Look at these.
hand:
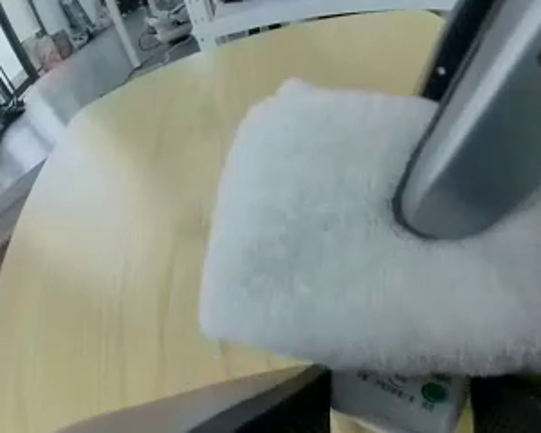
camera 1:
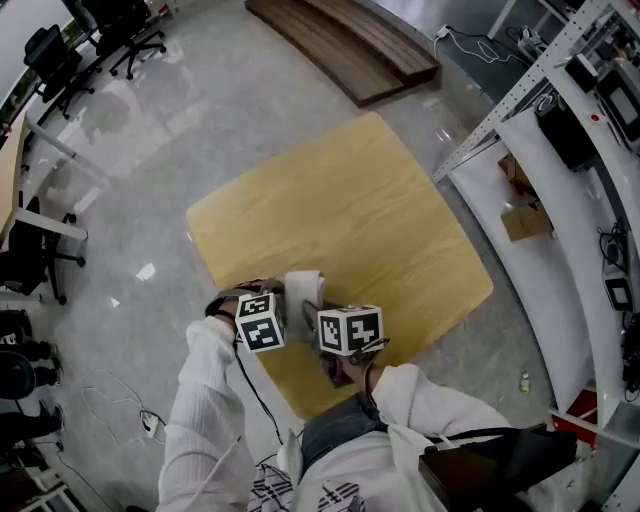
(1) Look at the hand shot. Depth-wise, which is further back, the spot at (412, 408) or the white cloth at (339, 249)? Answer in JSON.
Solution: {"result": "white cloth at (339, 249)"}
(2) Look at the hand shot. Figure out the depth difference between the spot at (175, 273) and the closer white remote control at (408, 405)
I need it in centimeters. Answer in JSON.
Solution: {"result_cm": 11.9}
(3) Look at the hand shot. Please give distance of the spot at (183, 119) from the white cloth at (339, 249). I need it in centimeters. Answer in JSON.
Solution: {"result_cm": 26.1}
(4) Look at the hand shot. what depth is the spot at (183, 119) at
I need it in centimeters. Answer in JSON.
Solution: {"result_cm": 29.4}
